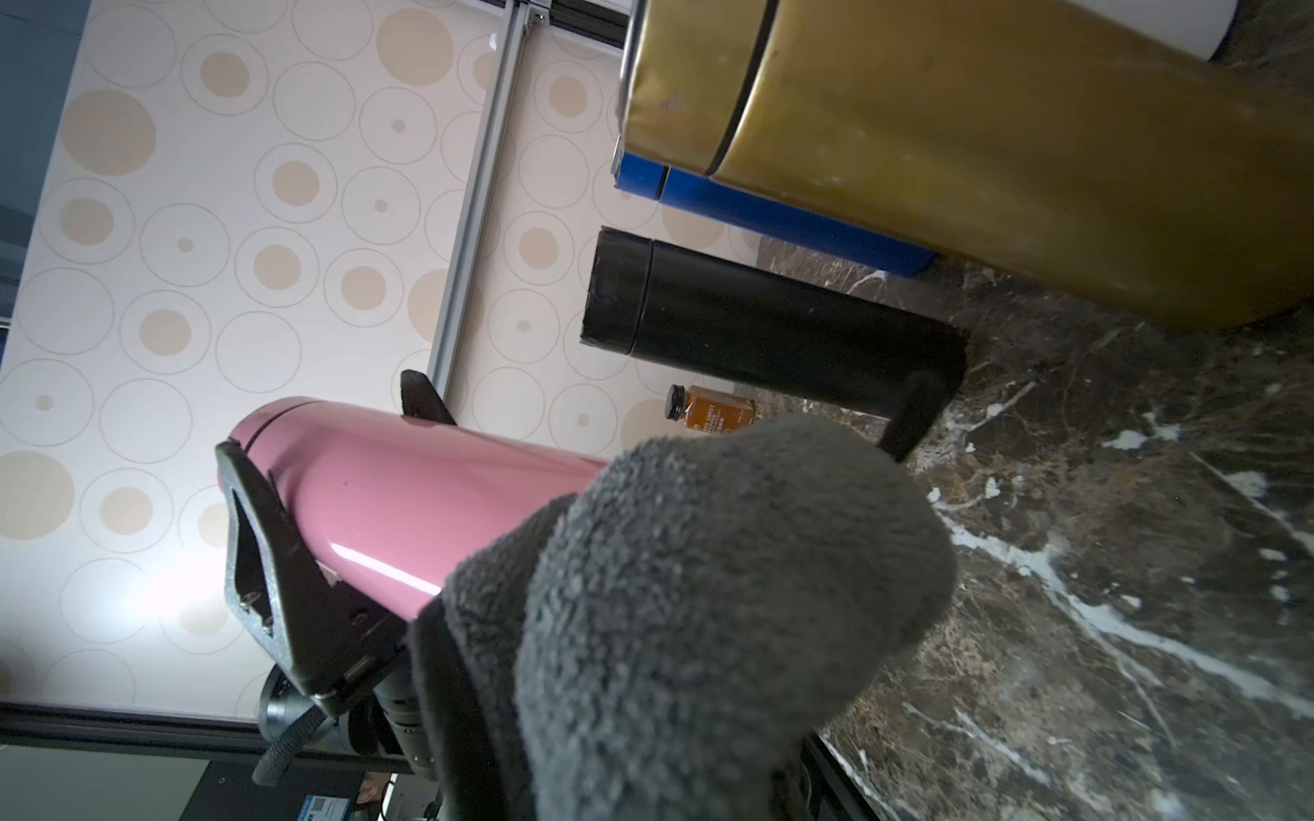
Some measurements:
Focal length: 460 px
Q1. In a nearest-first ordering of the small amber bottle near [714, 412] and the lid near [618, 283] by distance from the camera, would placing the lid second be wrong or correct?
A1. wrong

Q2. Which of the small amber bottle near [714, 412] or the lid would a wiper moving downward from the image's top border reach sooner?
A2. the lid

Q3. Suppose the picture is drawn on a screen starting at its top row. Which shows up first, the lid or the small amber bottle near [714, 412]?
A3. the lid

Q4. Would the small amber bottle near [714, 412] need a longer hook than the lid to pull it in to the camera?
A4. yes

